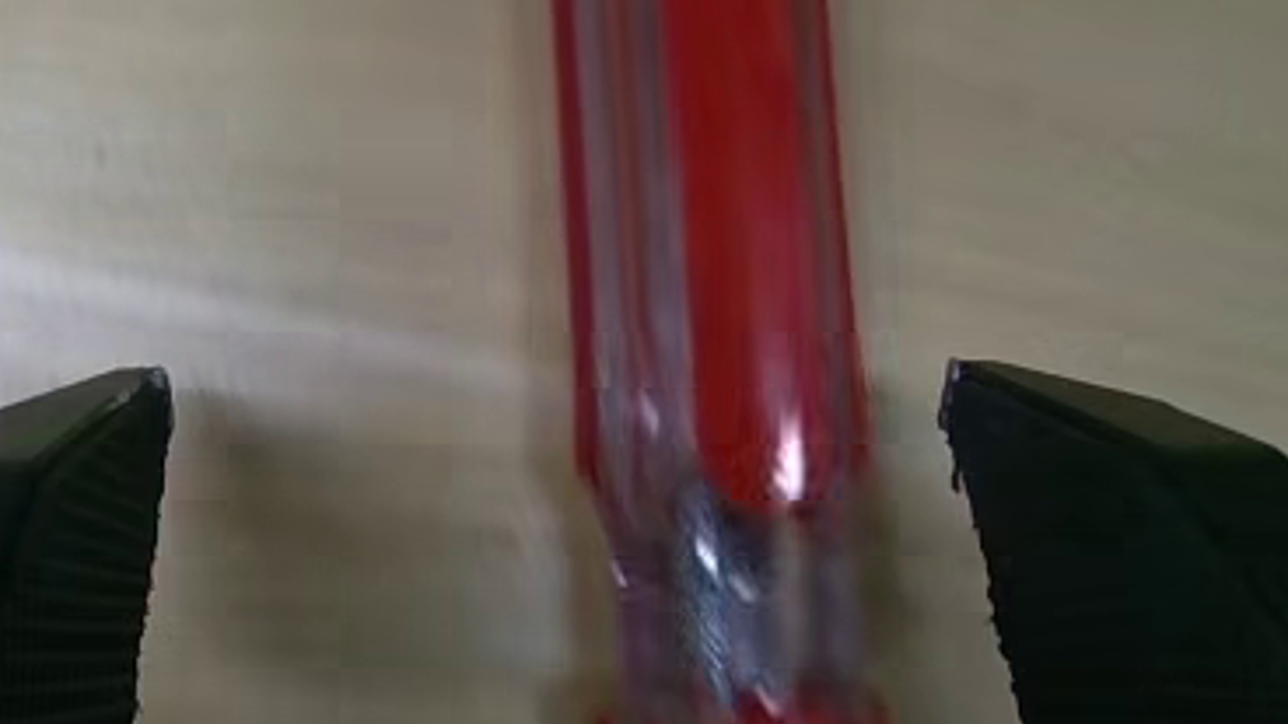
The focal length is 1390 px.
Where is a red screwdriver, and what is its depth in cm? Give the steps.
Pixel: (712, 295)
Endpoints: (575, 422), (861, 404)
Apparent size = sqrt((861 - 575)^2 + (422 - 404)^2) = 287 px
Actual size: about 2.3 cm
Depth = focal length * actual size / apparent size = 1390 * 2.3 / 287 = 11.1 cm
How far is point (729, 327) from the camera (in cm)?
10.8
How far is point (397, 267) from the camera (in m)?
0.122
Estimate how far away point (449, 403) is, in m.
0.122
